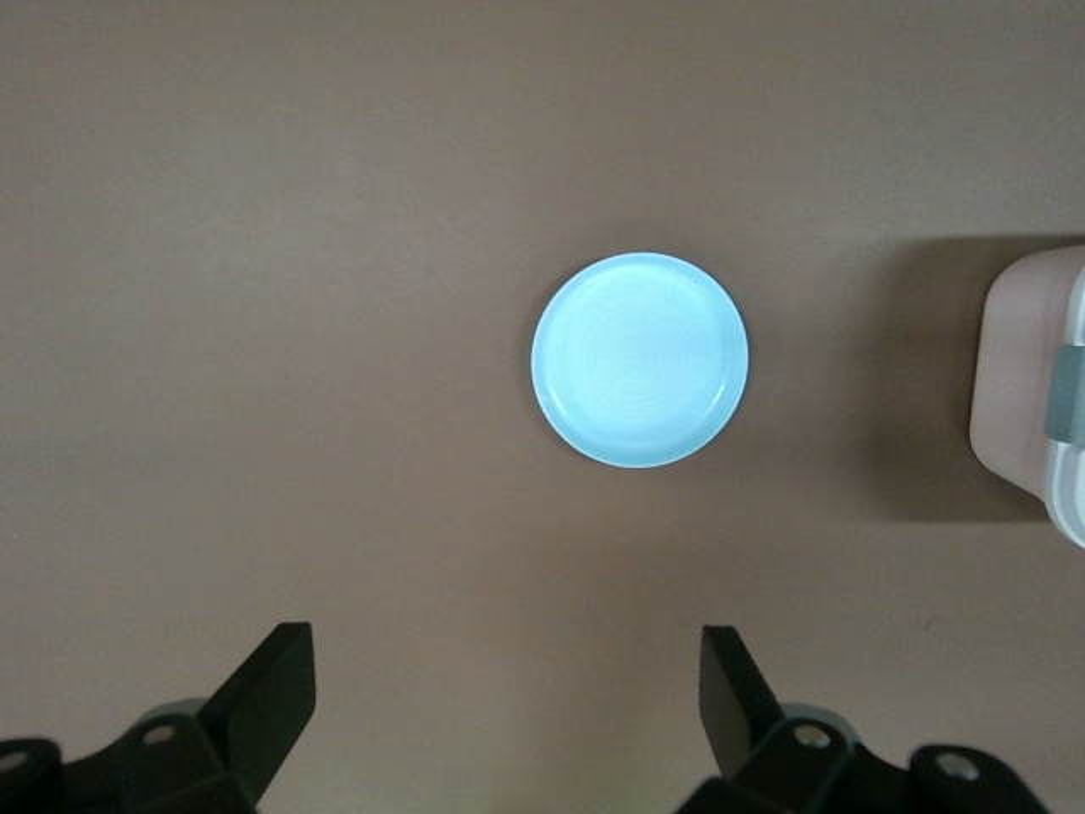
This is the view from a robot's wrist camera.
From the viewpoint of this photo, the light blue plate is 57.6 centimetres away.
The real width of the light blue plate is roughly 18.6 centimetres.
